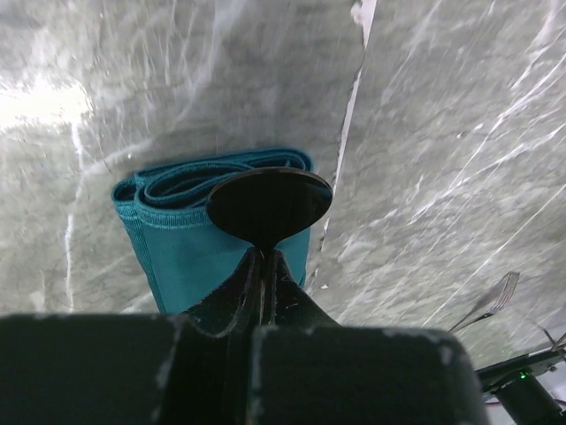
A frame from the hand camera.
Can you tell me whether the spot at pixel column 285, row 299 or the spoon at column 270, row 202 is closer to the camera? The spot at pixel column 285, row 299
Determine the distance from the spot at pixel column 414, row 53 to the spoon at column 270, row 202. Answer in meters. 0.091 m
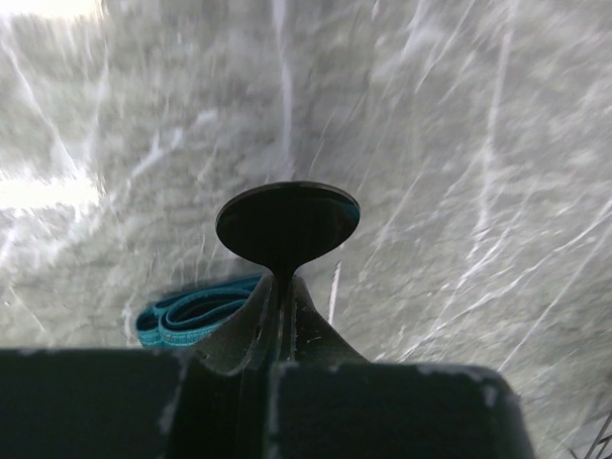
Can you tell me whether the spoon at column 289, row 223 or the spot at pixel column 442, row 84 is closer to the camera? The spoon at column 289, row 223
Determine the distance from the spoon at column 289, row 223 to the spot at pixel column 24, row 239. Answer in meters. 0.115 m
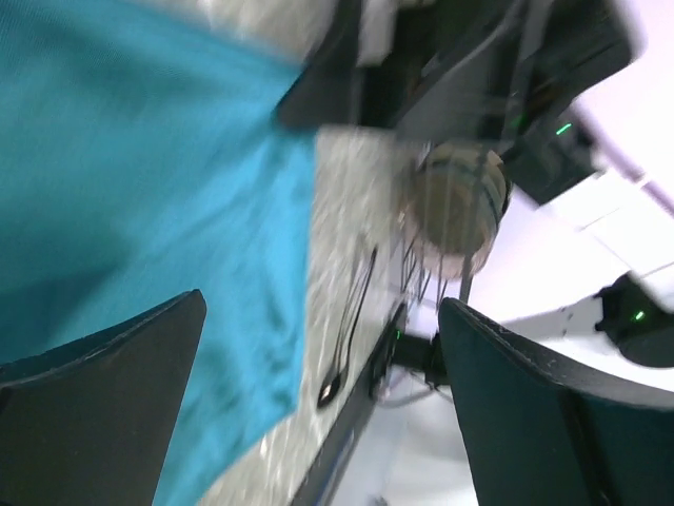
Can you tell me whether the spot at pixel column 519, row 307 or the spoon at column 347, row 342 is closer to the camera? The spoon at column 347, row 342
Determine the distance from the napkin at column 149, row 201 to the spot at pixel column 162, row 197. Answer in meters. 0.008 m
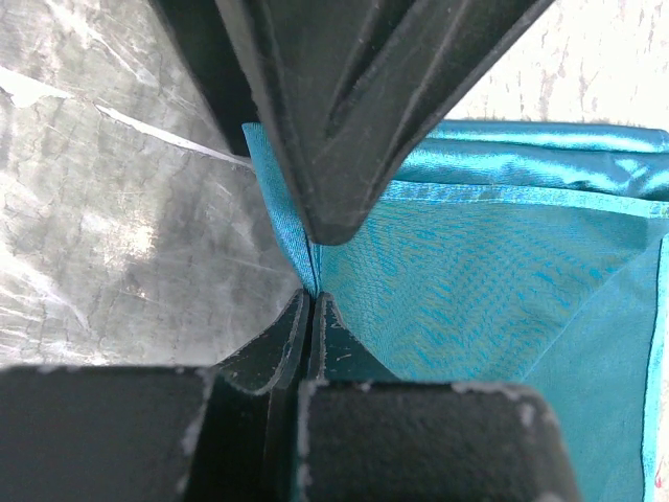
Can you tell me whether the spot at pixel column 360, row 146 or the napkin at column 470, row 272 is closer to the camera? The spot at pixel column 360, row 146
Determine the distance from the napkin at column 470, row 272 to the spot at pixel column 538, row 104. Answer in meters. 0.090 m
